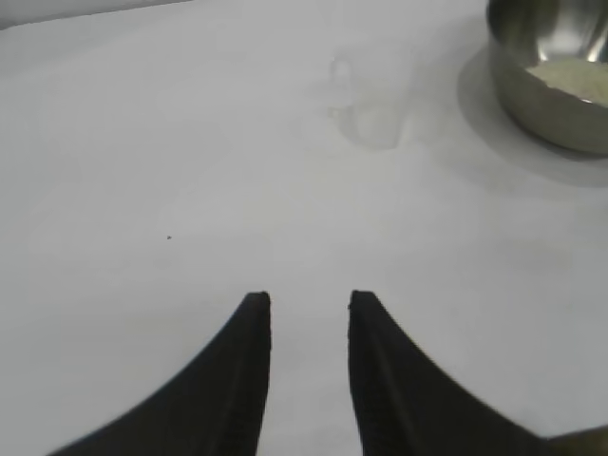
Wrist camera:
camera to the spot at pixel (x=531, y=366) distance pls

Around 13 in.

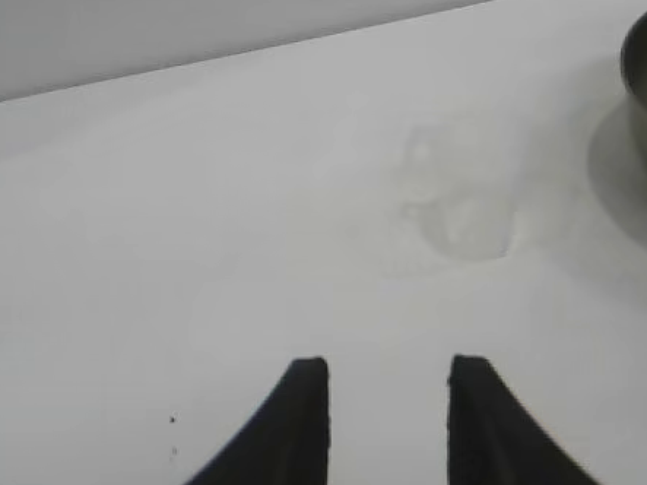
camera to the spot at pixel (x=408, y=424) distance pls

Around 16 in.

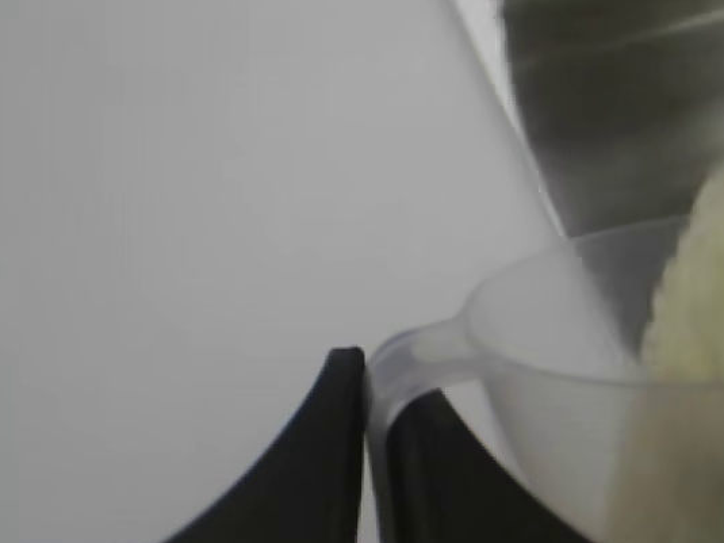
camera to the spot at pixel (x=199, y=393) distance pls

Around 16 in.

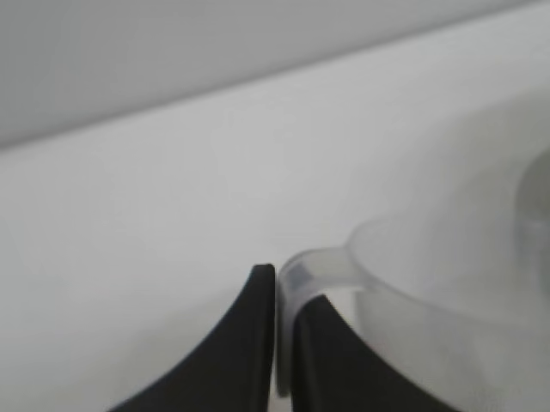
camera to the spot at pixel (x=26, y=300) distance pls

Around 8 in.

